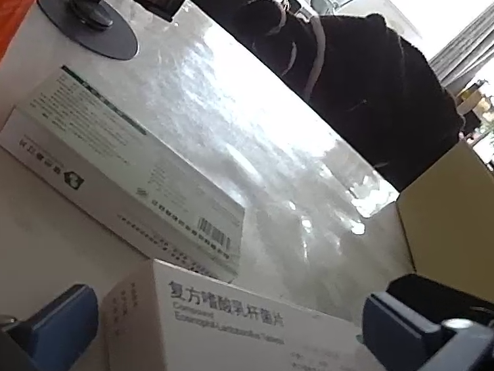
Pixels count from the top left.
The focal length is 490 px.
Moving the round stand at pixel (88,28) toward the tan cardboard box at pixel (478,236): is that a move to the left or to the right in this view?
right

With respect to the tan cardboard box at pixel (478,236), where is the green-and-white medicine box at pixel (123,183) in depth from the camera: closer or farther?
closer

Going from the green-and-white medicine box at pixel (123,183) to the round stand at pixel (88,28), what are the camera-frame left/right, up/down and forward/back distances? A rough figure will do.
2 inches to the left; 4 inches up; 4 inches forward

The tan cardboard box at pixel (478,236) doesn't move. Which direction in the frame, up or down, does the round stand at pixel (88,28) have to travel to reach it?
down

